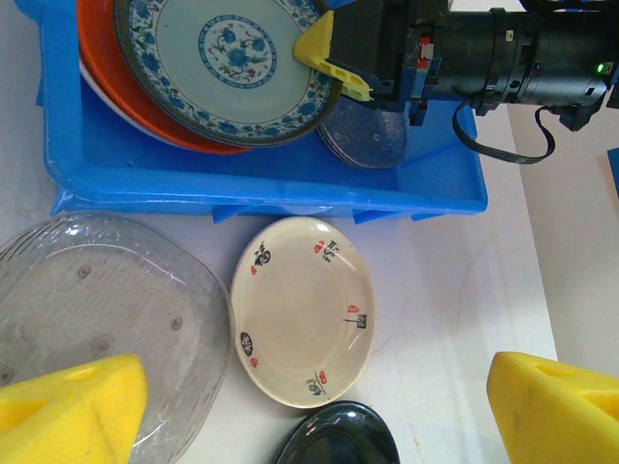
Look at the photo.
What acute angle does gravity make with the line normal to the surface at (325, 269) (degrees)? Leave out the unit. 4
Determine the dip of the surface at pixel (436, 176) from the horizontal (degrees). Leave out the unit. 88
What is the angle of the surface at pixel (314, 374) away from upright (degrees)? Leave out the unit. 72
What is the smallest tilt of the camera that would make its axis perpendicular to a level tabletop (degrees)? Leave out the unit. 42
